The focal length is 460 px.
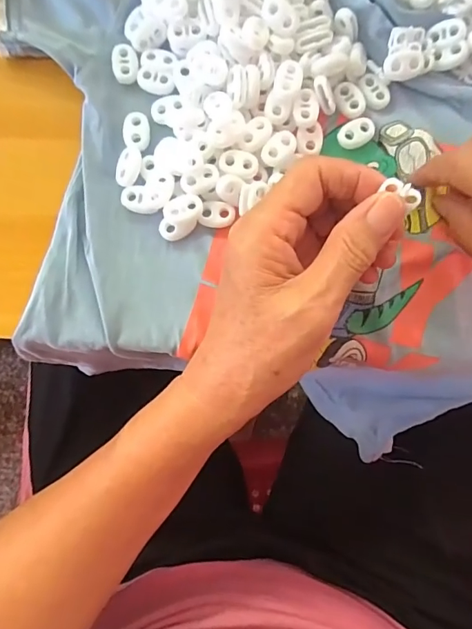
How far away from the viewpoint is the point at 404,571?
1.149ft

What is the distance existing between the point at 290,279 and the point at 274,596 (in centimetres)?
24.2

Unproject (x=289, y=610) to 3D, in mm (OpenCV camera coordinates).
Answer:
(36, 199, 308)

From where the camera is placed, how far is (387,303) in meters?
0.27

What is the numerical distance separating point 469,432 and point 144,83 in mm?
340

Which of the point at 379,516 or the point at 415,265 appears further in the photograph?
the point at 379,516

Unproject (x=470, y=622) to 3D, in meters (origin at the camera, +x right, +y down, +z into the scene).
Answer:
(0.172, 0.226, 0.335)

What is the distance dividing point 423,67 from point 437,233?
0.319ft

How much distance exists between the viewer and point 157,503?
243 mm

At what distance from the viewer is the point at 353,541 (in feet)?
1.21

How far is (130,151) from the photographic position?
0.27 meters

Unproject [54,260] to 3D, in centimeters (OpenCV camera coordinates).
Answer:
(-10.4, -3.1, 26.1)

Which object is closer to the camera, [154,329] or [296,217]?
[296,217]

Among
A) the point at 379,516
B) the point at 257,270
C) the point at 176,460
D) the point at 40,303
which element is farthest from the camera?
the point at 379,516

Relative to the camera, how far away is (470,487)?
13.92 inches

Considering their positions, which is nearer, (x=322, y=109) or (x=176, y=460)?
(x=176, y=460)

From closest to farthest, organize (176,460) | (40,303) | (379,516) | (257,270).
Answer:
(257,270), (176,460), (40,303), (379,516)

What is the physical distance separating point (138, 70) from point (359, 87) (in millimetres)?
132

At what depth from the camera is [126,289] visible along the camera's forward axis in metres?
0.26

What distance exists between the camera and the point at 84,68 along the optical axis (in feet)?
0.87

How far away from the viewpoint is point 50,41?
0.871 ft

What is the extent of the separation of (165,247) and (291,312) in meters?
0.10

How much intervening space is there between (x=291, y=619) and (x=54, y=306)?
9.83 inches
